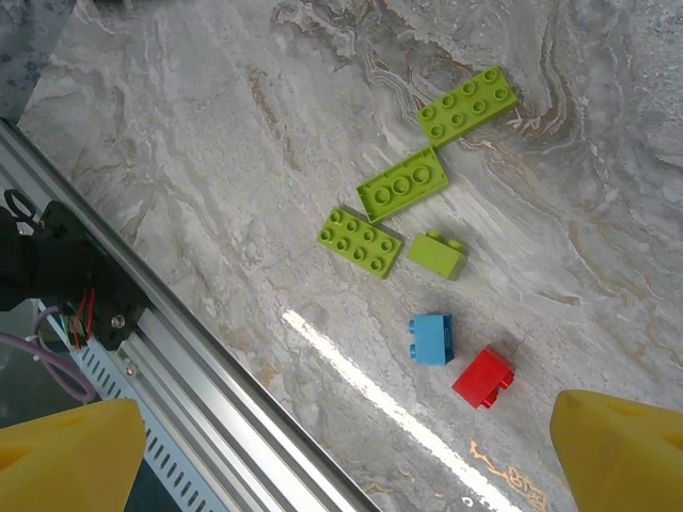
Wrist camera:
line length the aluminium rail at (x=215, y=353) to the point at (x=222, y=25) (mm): 320
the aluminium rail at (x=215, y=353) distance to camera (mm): 377
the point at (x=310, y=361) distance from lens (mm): 335
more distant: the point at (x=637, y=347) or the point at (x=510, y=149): point at (x=510, y=149)
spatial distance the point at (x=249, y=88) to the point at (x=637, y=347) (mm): 367
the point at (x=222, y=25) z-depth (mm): 411
